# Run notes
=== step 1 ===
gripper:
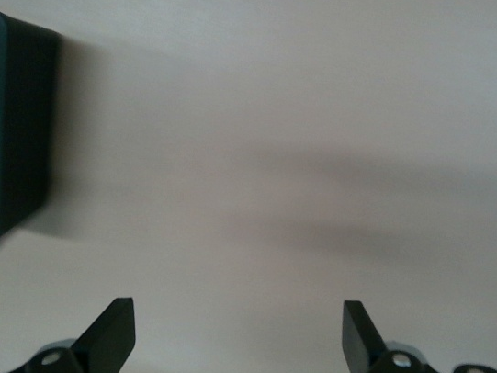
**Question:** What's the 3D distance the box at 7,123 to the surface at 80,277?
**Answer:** About 22 centimeters

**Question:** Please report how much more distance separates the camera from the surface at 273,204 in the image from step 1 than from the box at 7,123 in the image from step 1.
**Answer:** About 8 centimeters

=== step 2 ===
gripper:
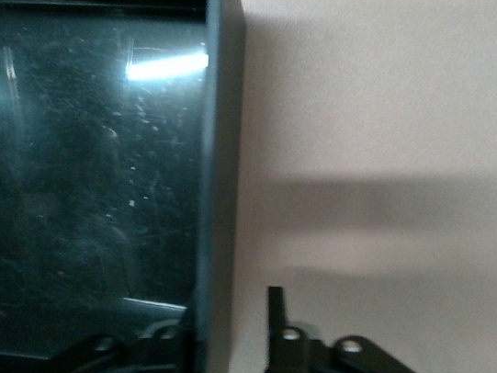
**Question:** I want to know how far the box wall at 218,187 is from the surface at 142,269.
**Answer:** About 11 centimeters

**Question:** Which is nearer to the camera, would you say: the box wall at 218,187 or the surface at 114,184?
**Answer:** The box wall at 218,187

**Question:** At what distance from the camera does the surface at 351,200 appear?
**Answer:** About 19 centimeters

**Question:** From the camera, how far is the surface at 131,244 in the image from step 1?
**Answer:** About 45 centimeters

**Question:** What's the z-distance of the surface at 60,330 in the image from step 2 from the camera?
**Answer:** About 23 centimeters

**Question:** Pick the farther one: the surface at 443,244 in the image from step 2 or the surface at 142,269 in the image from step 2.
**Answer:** The surface at 142,269 in the image from step 2

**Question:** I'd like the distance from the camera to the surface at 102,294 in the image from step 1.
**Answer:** About 47 centimeters

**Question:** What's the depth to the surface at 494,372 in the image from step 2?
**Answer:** About 19 centimeters

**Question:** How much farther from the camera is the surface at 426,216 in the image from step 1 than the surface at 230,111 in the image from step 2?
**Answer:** 27 centimeters

